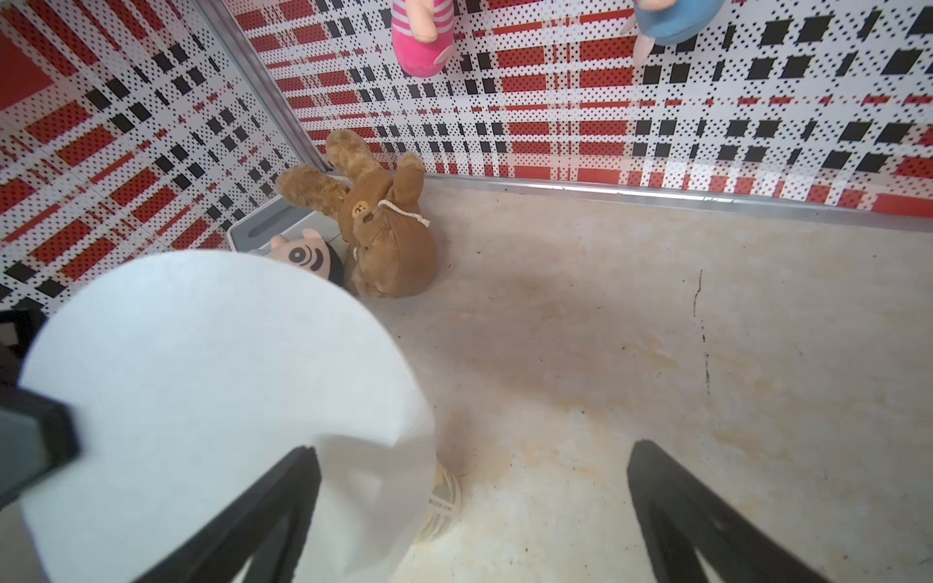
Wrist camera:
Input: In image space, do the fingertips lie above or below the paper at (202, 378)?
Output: Below
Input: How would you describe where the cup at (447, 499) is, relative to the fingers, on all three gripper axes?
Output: Left by 0.8 inches / down by 7.0 inches / forward by 4.1 inches
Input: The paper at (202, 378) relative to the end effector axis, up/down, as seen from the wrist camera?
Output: Up by 1.0 inches
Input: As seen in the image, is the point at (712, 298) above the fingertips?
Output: Yes
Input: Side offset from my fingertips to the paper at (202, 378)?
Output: Left by 3.0 inches
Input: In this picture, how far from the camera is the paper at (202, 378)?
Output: 3.6 inches
